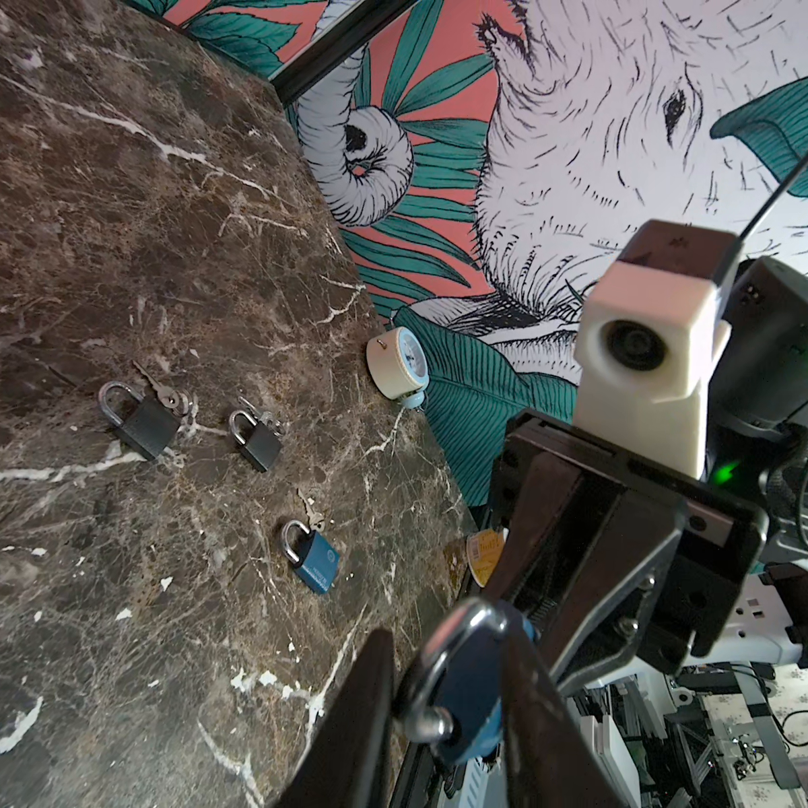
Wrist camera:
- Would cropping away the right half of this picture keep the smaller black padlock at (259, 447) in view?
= yes
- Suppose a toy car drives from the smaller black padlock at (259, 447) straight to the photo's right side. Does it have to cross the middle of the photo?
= yes
